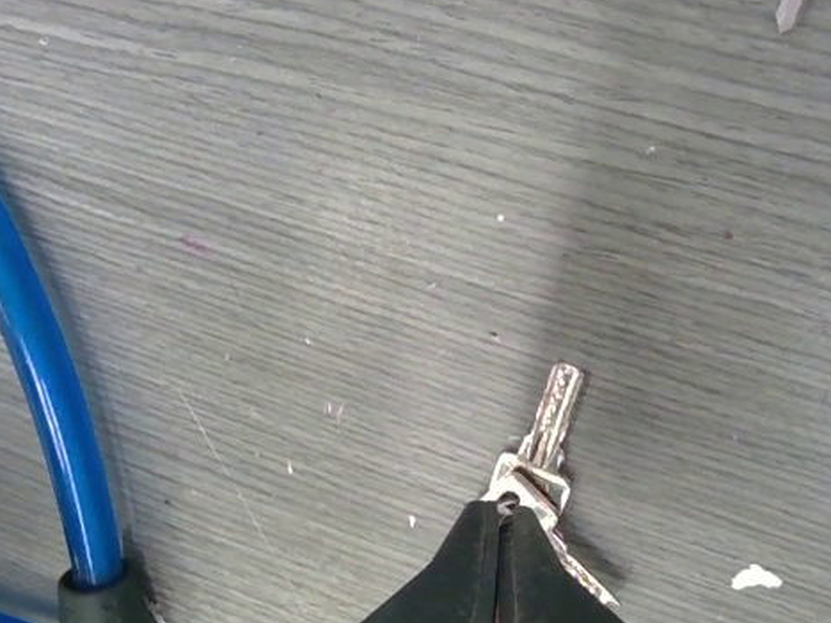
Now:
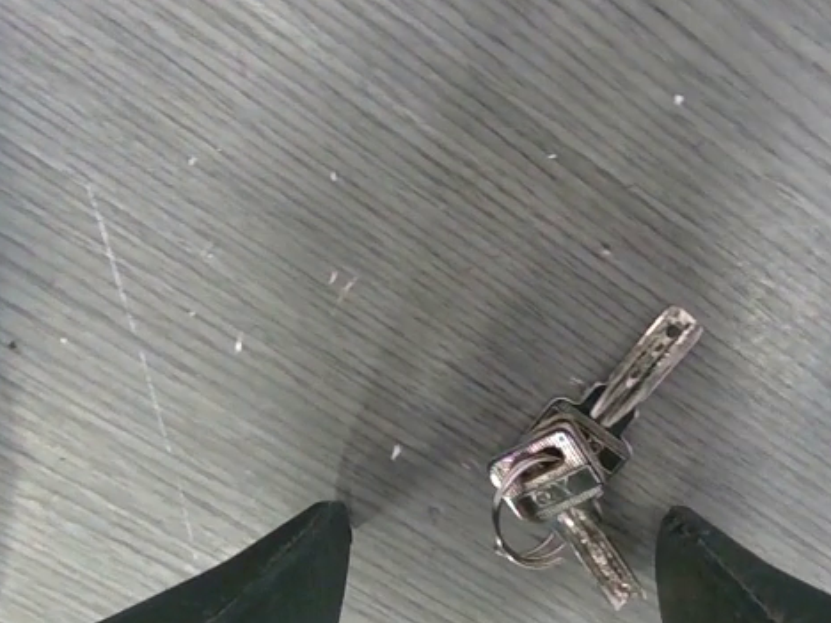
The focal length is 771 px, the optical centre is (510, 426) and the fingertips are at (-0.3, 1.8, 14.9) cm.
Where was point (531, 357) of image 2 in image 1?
[475, 428]
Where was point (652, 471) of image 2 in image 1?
[599, 494]
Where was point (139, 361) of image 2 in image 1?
[237, 494]
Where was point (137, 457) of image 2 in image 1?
[255, 561]
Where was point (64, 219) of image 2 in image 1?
[172, 413]
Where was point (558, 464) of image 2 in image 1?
[518, 505]
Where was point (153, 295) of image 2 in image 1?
[232, 448]
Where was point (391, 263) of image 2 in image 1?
[361, 387]
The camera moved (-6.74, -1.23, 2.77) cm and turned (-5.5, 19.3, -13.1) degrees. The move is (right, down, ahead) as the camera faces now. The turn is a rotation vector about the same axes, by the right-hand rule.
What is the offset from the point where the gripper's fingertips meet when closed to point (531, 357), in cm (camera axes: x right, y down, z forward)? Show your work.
Same point in image 1: (475, 428)
Lens distortion: small
Corrected for the turn = (475, 428) rotated by (5.5, -19.3, 13.1) degrees = (211, 311)
Shift in x = 211 − 531 = -320 px
Pixels from centre = 211 − 510 = -299 px
Depth = (focal length × move right − pixels from centre × move ahead) ÷ shift = (771 × (-6.74) − (-299) × 2.77) ÷ (-320) = (-5196.54 − (-828.23)) ÷ (-320) = -4368.31 ÷ (-320) = 13.7 cm
Right of the camera = (x − centre x) × depth ÷ focal length = (531 − 510) × 13.7 ÷ 771 = 0.4 cm
Down from the camera = (y − centre y) × depth ÷ focal length = (357 − 426) × 13.7 ÷ 771 = -1.2 cm
Offset = (right, down, depth) − fingertips = (0.4, -1.2, 13.7) − (-0.3, 1.8, 14.9) = (0.7, -3.0, -1.2) cm
Would closing now pinch that exact spot? no
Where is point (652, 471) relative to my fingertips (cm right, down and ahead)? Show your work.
Same point in image 1: (599, 494)
Lens distortion: small
Corrected for the turn = (599, 494) rotated by (5.5, -19.3, 13.1) degrees = (329, 409)
Shift in x = 329 − 652 = -323 px
Pixels from centre = 329 − 510 = -181 px
Depth = (focal length × move right − pixels from centre × move ahead) ÷ shift = (771 × (-6.74) − (-181) × 2.77) ÷ (-323) = (-5196.54 − (-501.37)) ÷ (-323) = -4695.17 ÷ (-323) = 14.5 cm
Right of the camera = (x − centre x) × depth ÷ focal length = (652 − 510) × 14.5 ÷ 771 = 2.7 cm
Down from the camera = (y − centre y) × depth ÷ focal length = (471 − 426) × 14.5 ÷ 771 = 0.8 cm
Offset = (right, down, depth) − fingertips = (2.7, 0.8, 14.5) − (-0.3, 1.8, 14.9) = (3.0, -1.0, -0.4) cm
Would closing now pinch that exact spot? maybe
